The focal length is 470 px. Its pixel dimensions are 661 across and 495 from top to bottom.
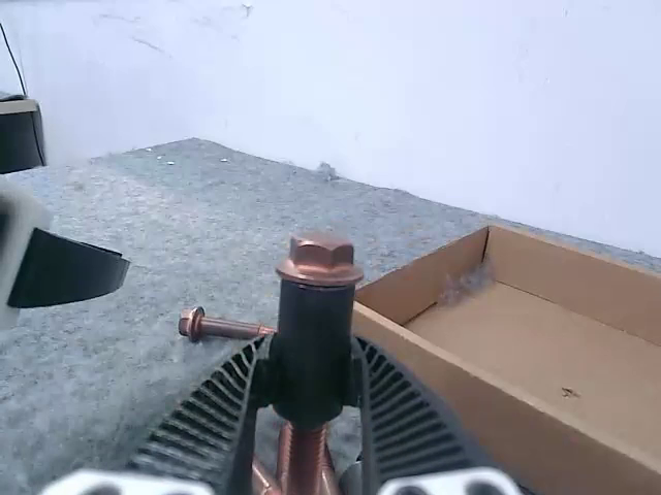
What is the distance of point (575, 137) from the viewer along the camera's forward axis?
1.421ft

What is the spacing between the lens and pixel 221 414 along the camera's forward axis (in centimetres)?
9.3

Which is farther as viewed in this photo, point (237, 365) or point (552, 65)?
point (552, 65)

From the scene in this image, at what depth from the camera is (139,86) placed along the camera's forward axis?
808mm

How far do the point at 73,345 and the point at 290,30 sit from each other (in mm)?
463

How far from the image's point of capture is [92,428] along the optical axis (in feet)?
0.73

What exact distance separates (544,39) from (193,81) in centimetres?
50.8

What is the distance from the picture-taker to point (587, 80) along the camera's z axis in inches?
16.10

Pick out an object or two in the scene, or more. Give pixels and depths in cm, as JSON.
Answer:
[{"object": "upright sleeve", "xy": [310, 320], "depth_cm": 11.3}, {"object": "bolt", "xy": [318, 261], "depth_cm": 11.4}]

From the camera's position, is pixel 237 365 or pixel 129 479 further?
pixel 237 365

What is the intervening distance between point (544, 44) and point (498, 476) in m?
0.44

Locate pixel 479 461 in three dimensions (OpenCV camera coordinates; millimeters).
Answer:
(26, 38, 81)

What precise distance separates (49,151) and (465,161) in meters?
1.03

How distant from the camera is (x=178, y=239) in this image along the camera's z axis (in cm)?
41.8

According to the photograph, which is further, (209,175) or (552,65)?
(209,175)

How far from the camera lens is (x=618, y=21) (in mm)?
378

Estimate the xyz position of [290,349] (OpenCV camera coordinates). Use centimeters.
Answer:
(-0.9, 2.6, 11.7)

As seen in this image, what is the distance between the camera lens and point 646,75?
381mm
